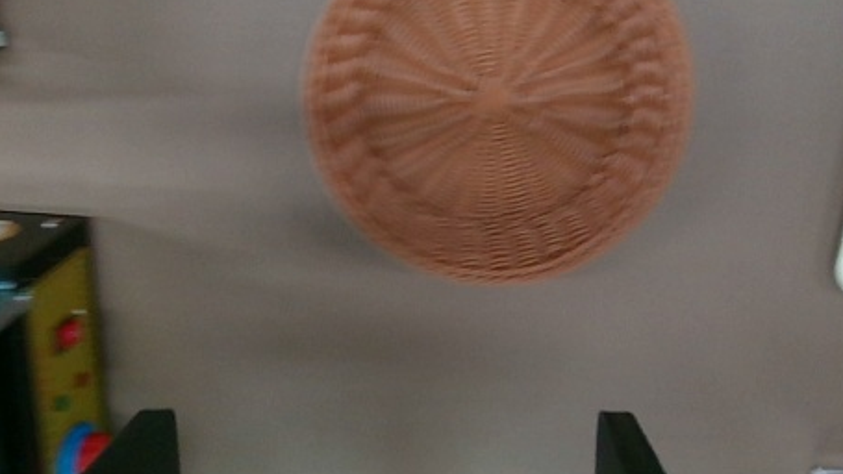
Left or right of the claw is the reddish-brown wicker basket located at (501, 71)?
Right.
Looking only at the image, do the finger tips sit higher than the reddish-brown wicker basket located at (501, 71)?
No.
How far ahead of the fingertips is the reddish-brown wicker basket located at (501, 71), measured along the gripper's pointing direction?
Around 439 millimeters.
